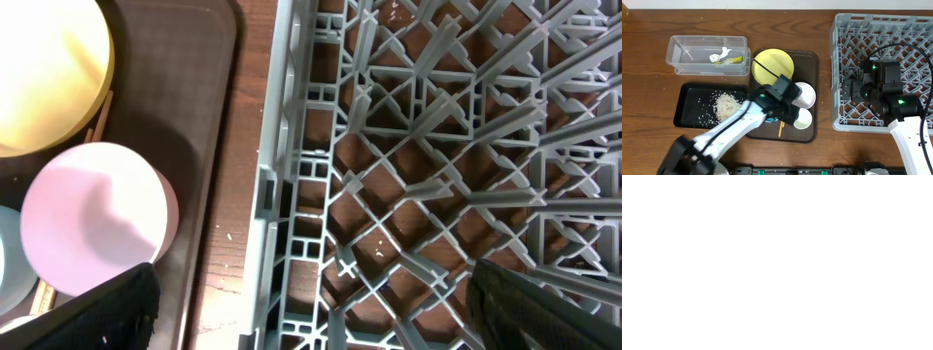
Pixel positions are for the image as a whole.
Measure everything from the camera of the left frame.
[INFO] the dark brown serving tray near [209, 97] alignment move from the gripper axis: Left by 3.7 in; up by 0.5 in
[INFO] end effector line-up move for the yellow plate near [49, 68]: Left by 10.2 in; up by 1.5 in
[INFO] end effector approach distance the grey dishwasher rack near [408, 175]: 7.0 in
